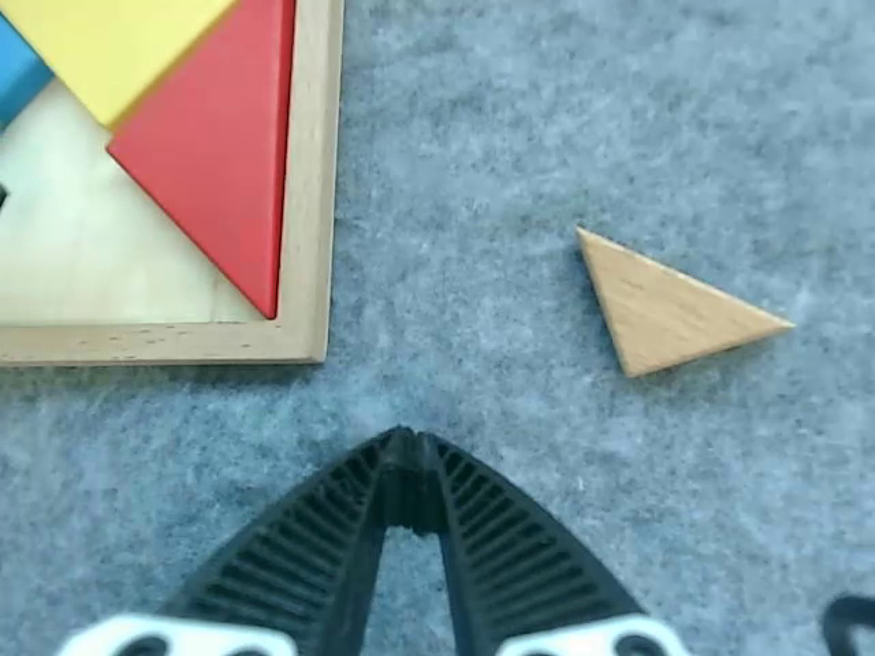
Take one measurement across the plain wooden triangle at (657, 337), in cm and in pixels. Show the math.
True size ~ 2.2 cm
Opposite edges: (641, 374), (686, 275)
Size in the image = sqrt((686 - 641)**2 + (374 - 275)**2) = 109 px
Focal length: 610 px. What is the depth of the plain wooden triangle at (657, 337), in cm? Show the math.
Distance from the camera = focal length * true size / size in the image = 610 * 2.2 / 109 = 12.3 cm
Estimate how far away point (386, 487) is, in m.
0.112
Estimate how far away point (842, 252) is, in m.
0.129
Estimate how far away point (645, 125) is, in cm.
14.1
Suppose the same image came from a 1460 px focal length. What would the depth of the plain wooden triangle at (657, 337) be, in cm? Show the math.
Distance from the camera = focal length * true size / size in the image = 1460 * 2.2 / 109 = 29.5 cm
